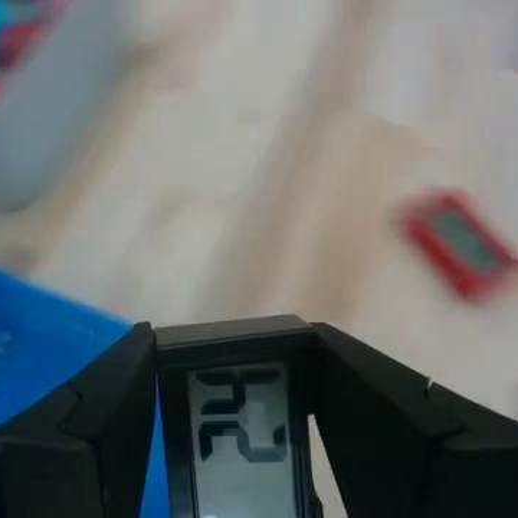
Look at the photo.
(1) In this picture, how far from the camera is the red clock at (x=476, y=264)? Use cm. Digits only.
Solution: 25.6
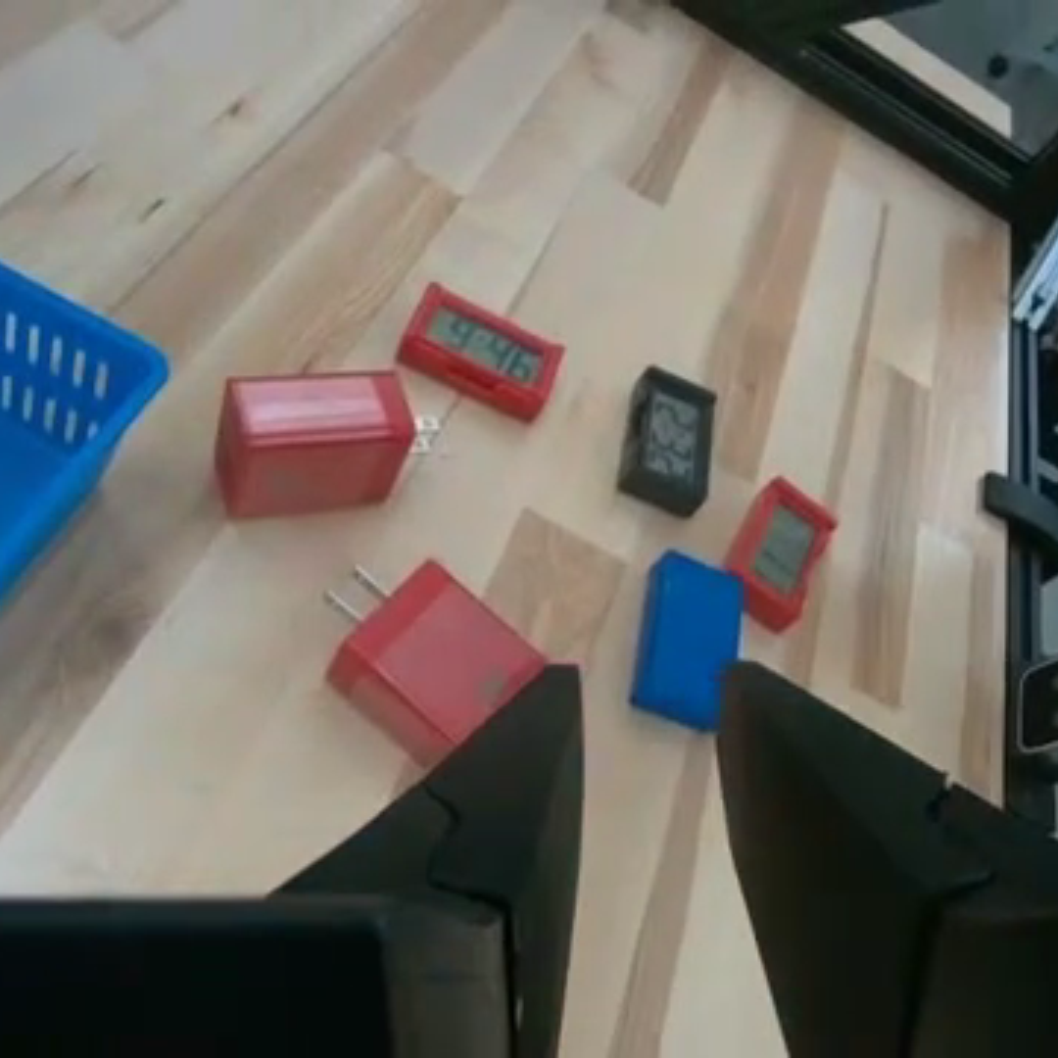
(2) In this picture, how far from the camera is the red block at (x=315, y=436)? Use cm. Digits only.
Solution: 29.6
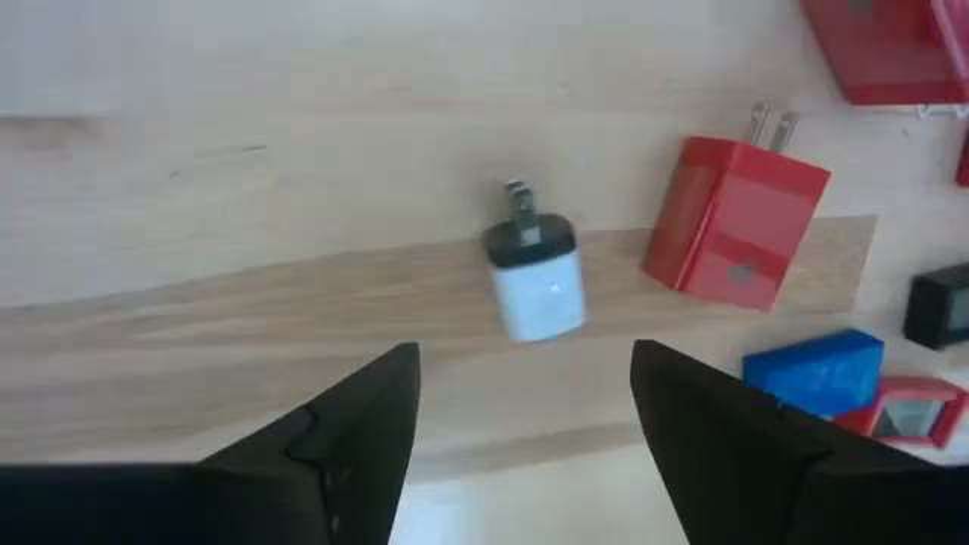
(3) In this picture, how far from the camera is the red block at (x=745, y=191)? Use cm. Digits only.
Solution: 16.9
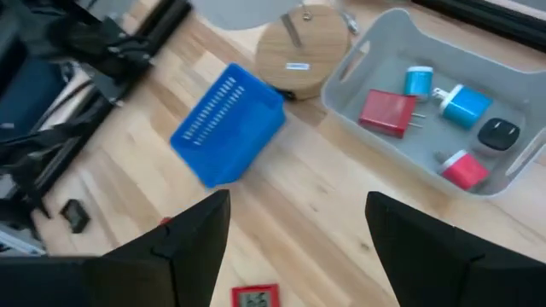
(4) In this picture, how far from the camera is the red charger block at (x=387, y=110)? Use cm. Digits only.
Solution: 32.9
